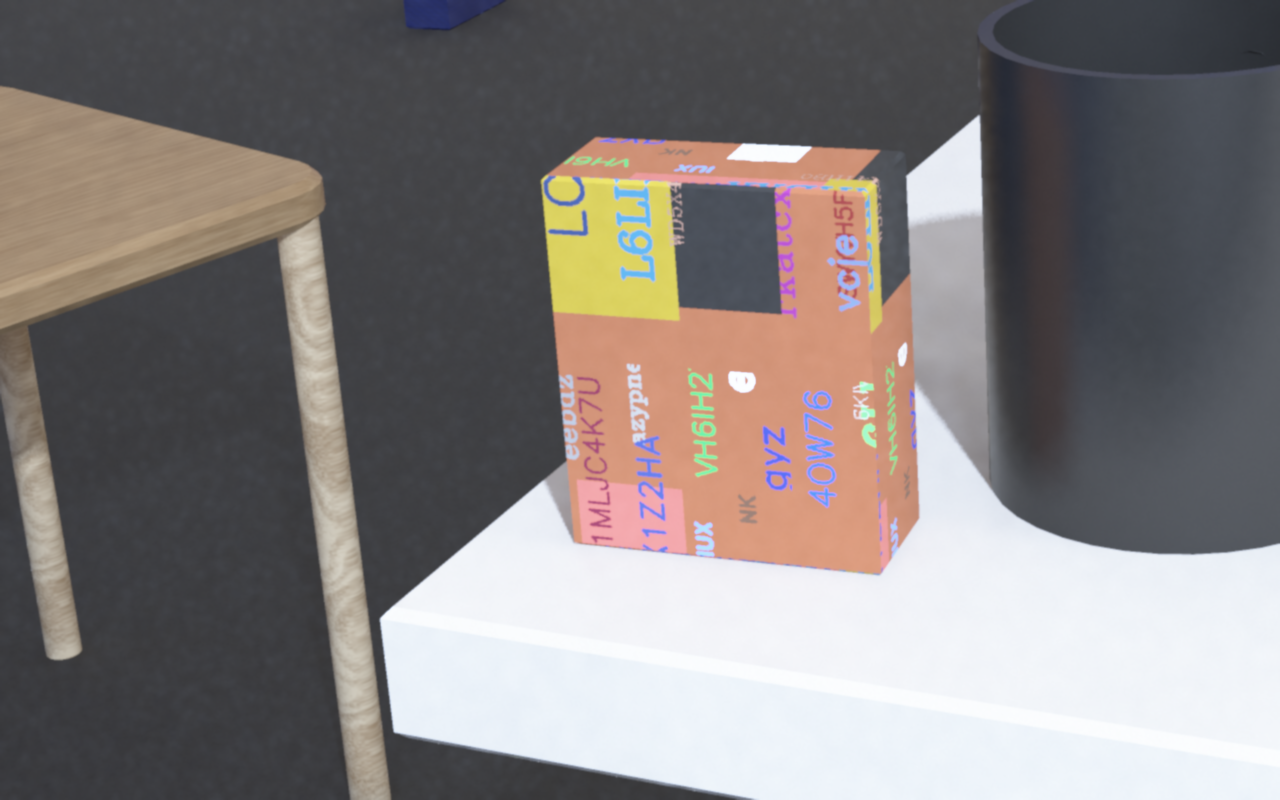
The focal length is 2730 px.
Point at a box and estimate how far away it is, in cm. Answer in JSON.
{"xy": [736, 350], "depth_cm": 53.9}
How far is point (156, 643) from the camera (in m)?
2.172
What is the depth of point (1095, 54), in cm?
58.3
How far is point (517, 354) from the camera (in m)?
2.705
